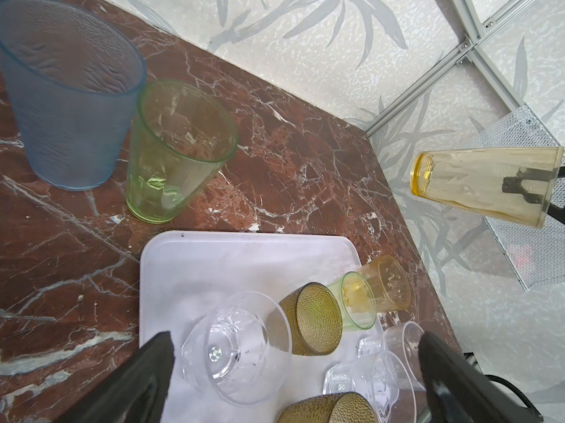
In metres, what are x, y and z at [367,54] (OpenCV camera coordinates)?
(0.233, -0.401, 0.646)

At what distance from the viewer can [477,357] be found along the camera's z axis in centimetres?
63.3

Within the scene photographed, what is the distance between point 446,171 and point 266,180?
0.281 metres

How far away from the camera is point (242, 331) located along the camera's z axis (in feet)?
0.956

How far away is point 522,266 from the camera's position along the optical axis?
19.42 inches

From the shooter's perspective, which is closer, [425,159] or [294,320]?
[294,320]

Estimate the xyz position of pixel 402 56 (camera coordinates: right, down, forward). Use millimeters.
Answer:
(349, -421, 679)

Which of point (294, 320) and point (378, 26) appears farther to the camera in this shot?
point (378, 26)

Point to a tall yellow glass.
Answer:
(477, 189)

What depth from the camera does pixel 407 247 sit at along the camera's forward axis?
0.678 metres

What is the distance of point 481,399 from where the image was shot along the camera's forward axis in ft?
0.206

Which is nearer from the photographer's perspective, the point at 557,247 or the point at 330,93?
the point at 557,247

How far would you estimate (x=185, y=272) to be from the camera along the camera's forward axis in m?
0.293

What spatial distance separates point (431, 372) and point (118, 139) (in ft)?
0.898

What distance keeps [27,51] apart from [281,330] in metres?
0.300

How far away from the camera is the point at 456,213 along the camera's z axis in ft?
2.261

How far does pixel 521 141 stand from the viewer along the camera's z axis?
1.809 ft

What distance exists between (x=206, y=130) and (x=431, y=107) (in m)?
0.786
